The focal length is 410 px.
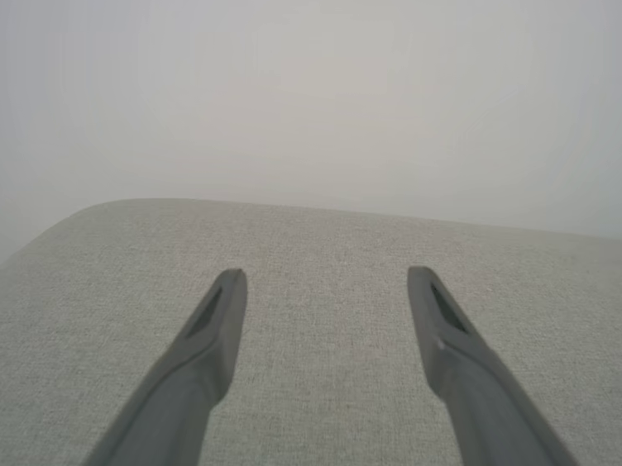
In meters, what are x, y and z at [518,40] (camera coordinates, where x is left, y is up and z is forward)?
(-0.312, 0.291, 0.570)

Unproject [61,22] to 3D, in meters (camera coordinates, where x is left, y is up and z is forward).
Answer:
(0.376, 0.319, 0.604)

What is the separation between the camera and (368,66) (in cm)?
60.5

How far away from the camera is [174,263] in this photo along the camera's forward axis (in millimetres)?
387

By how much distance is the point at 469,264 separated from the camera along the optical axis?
1.280ft

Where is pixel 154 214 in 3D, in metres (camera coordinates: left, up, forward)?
(0.184, 0.023, 0.490)

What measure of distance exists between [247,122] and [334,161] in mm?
157

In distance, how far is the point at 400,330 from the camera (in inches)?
12.05

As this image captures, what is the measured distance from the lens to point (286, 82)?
62.6 cm

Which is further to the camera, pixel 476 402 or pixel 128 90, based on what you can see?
pixel 128 90

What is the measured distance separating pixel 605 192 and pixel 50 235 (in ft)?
2.764

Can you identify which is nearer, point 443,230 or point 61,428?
point 61,428

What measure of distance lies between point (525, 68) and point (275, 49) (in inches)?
15.24

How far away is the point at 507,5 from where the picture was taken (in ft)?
1.797

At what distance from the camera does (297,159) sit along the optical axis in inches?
27.04

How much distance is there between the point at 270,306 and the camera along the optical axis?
33.2cm

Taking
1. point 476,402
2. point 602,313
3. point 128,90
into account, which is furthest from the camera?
point 128,90

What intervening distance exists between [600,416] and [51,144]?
0.823m

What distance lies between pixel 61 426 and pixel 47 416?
13mm

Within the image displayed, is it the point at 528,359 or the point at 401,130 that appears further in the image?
the point at 401,130

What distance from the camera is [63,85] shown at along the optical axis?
2.144 ft

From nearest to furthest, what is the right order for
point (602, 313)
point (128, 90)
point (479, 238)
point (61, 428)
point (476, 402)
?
point (476, 402), point (61, 428), point (602, 313), point (479, 238), point (128, 90)

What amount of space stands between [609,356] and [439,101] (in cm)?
45.1
